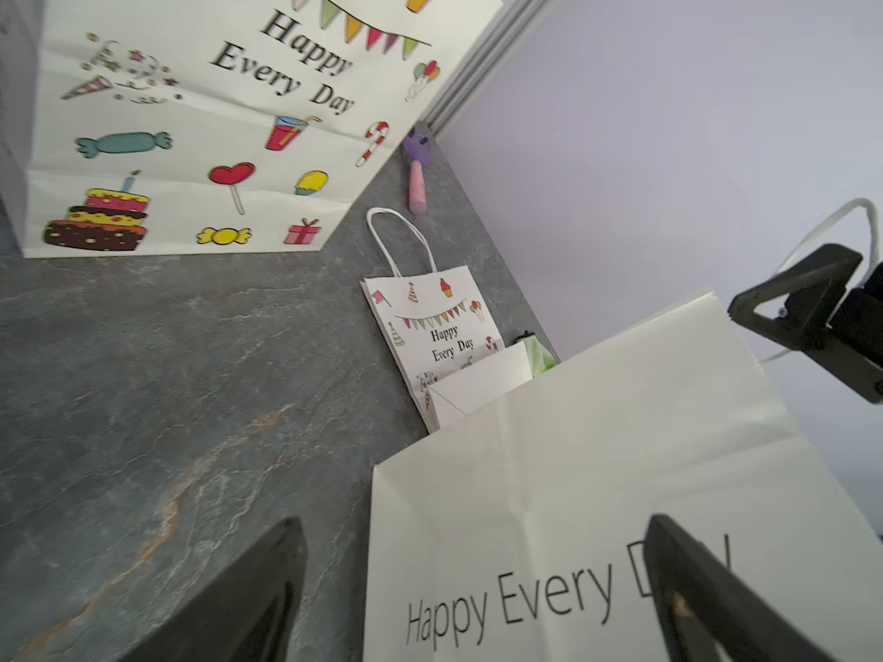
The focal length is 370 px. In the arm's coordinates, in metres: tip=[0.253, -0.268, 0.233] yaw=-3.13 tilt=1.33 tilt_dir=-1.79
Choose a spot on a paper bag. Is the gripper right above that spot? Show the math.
Paper bag: at (431, 311)
Where the gripper would land: (202, 630)
Error right in the image ≈ 0.126 m
Error up in the image ≈ 0.323 m
Image right, in the arm's axes = (cos(yaw), sin(yaw)) = (cos(-3.13), sin(-3.13)) = (-1.000, -0.012)
Image up, in the arm's axes = (-sin(yaw), cos(yaw)) = (0.012, -1.000)
Move = error right * image right + error up * image up = 0.126 * (-1.000, -0.012) + 0.323 * (0.012, -1.000) = (-0.122, -0.325) m
Goal = tip + move = (0.253, -0.268) + (-0.122, -0.325) = (0.131, -0.593) m
Length of the move = sqrt((-0.122)^2 + (-0.325)^2) = 0.347 m
Lined up (within 0.02 m)? 0.347 >= 0.02, so no
